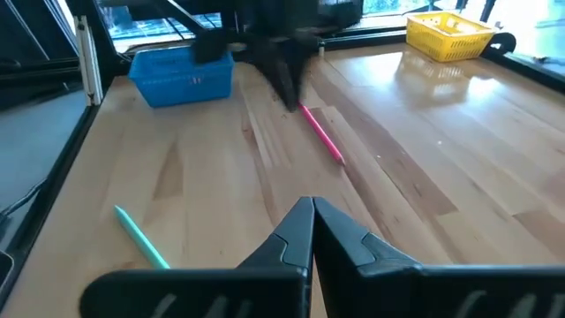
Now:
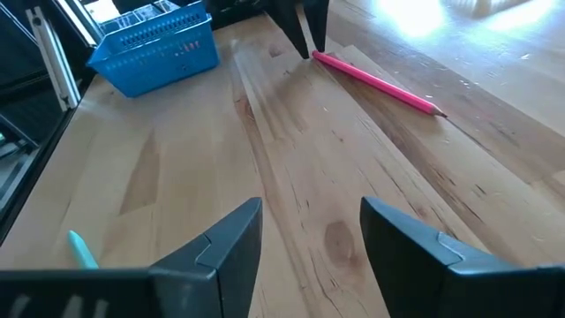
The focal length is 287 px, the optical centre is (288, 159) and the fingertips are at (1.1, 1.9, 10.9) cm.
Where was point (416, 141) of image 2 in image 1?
[365, 184]
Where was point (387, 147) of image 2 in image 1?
[347, 185]
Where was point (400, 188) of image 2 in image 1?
[351, 212]
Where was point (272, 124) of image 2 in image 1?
[271, 153]
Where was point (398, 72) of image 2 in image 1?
[362, 135]
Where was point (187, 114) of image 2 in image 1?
[204, 132]
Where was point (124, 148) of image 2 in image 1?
[152, 148]
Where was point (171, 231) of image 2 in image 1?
[197, 219]
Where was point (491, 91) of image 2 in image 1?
[416, 160]
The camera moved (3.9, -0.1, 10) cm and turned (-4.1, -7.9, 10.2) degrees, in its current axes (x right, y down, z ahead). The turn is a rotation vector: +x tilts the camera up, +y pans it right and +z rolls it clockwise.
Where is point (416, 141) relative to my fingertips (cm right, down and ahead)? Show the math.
In image 1: (365, 184)
Lens distortion: small
With the camera's turn undone = (365, 184) rotated by (4.1, 7.9, -10.2) degrees = (411, 146)
Parallax in x = 411 - 416 = -5 px, too small to triangulate
Depth ≈ 20.0 cm
Right of the camera = (x - centre x) × depth / focal length = (416 - 288) × 20.0 / 287 = 8.9 cm
Down from the camera = (y - centre y) × depth / focal length = (141 - 159) × 20.0 / 287 = -1.3 cm
Offset = (right, down, depth) - fingertips = (8.9, -1.3, 20.0) - (1.1, 1.9, 10.9) = (7.8, -3.2, 9.1) cm
Between the fingers? no
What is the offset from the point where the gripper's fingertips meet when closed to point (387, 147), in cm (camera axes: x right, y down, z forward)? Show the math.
In image 1: (347, 185)
Lens distortion: small
With the camera's turn undone = (347, 185) rotated by (4.1, 7.9, -10.2) degrees = (391, 150)
Parallax in x = 391 - 387 = 4 px, too small to triangulate
Depth ≈ 20.2 cm
Right of the camera = (x - centre x) × depth / focal length = (387 - 288) × 20.2 / 287 = 7.0 cm
Down from the camera = (y - centre y) × depth / focal length = (147 - 159) × 20.2 / 287 = -0.8 cm
Offset = (right, down, depth) - fingertips = (7.0, -0.8, 20.2) - (1.1, 1.9, 10.9) = (5.9, -2.7, 9.3) cm
Between the fingers? no
